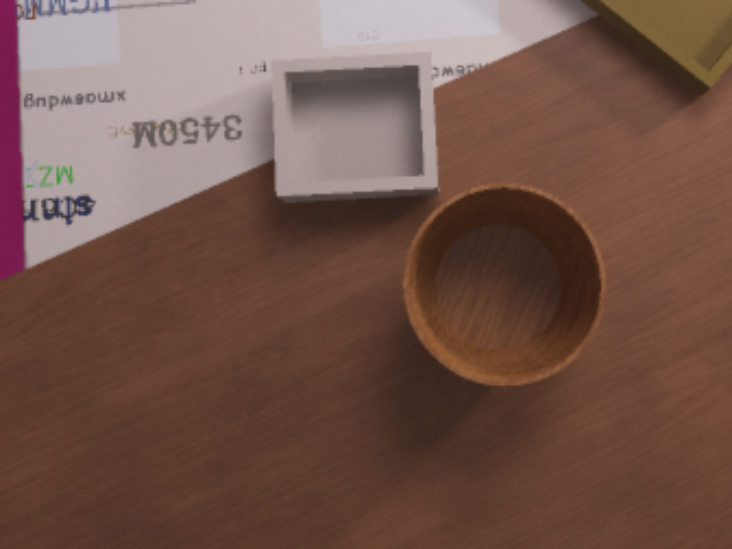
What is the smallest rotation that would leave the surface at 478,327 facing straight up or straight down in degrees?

0

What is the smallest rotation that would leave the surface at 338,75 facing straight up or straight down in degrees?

82

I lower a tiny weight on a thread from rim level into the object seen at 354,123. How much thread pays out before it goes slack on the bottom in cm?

3

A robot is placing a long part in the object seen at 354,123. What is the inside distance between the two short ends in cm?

7

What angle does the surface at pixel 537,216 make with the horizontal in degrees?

79

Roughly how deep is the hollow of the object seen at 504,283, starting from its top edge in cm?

8

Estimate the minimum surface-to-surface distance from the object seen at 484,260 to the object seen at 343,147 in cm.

2

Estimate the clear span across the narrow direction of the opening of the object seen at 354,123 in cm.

6

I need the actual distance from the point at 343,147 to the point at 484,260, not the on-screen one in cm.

10

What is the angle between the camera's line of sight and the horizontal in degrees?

85

